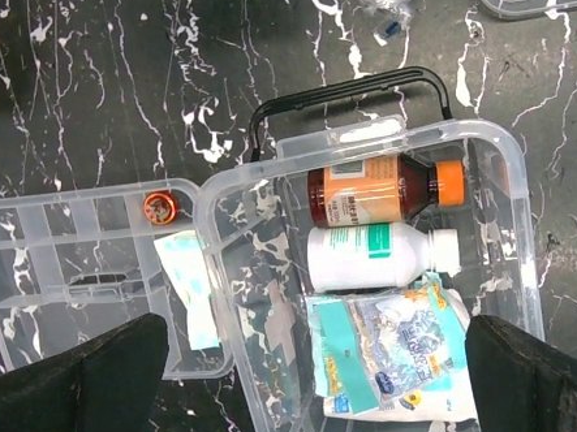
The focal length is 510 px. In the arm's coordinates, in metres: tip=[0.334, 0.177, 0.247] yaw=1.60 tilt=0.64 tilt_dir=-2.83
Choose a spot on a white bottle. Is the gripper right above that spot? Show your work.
White bottle: pixel (384, 254)
Where the gripper would land: (382, 215)
Gap right in the image ≈ 0.002 m
Gap up in the image ≈ -0.025 m
Image right, in the arm's axes = (cos(yaw), sin(yaw)) = (cos(1.60), sin(1.60)) = (-0.029, 1.000)
Image up, in the arm's axes = (-sin(yaw), cos(yaw)) = (-1.000, -0.029)
Move = gap right * image right + gap up * image up = 0.002 * (-0.029, 1.000) + (-0.025) * (-1.000, -0.029) = (0.025, 0.003) m
Goal = tip + move = (0.334, 0.177) + (0.025, 0.003) = (0.359, 0.180) m
Length of the move = sqrt(0.025^2 + 0.003^2) = 0.025 m
Lined up (within 0.02 m)? 0.025 >= 0.02, so no
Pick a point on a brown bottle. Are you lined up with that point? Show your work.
Brown bottle: pixel (384, 189)
Where the gripper would land: (382, 215)
Gap right in the image ≈ 0.001 m
Gap up in the image ≈ 0.017 m
Image right, in the arm's axes = (cos(yaw), sin(yaw)) = (cos(1.60), sin(1.60)) = (-0.029, 1.000)
Image up, in the arm's axes = (-sin(yaw), cos(yaw)) = (-1.000, -0.029)
Move = gap right * image right + gap up * image up = 0.001 * (-0.029, 1.000) + 0.017 * (-1.000, -0.029) = (-0.017, 0.001) m
Goal = tip + move = (0.334, 0.177) + (-0.017, 0.001) = (0.317, 0.178) m
Length of the move = sqrt((-0.017)^2 + 0.001^2) = 0.017 m
Lined up (within 0.02 m)? 0.017 < 0.02, so yes
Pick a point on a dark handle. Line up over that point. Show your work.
Dark handle: pixel (396, 78)
Where the gripper would land: (382, 215)
Gap right in the image ≈ 0.009 m
Gap up in the image ≈ 0.080 m
Image right, in the arm's axes = (cos(yaw), sin(yaw)) = (cos(1.60), sin(1.60)) = (-0.029, 1.000)
Image up, in the arm's axes = (-sin(yaw), cos(yaw)) = (-1.000, -0.029)
Move = gap right * image right + gap up * image up = 0.009 * (-0.029, 1.000) + 0.080 * (-1.000, -0.029) = (-0.080, 0.007) m
Goal = tip + move = (0.334, 0.177) + (-0.080, 0.007) = (0.254, 0.184) m
Length of the move = sqrt((-0.080)^2 + 0.007^2) = 0.080 m
Lined up before moving (within 0.02 m)? 0.080 >= 0.02, so no
